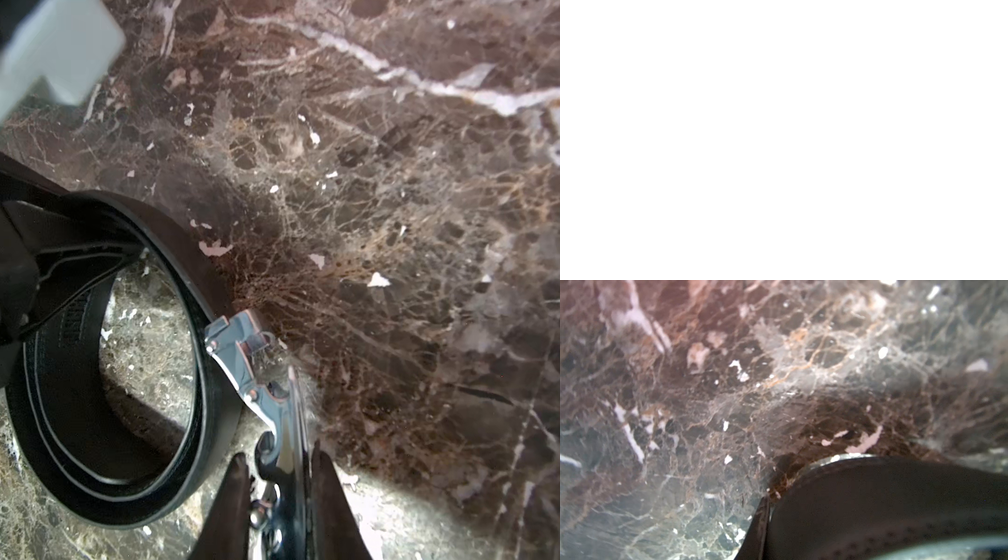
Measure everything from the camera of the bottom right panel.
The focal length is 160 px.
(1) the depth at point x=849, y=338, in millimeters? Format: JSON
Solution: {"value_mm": 71}
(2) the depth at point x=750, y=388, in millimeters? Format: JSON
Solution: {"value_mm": 82}
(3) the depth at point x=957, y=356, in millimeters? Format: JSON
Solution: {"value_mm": 66}
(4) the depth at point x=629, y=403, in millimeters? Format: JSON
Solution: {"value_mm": 95}
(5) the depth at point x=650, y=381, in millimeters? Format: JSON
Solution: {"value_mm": 90}
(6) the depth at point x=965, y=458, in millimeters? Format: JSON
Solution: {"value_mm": 73}
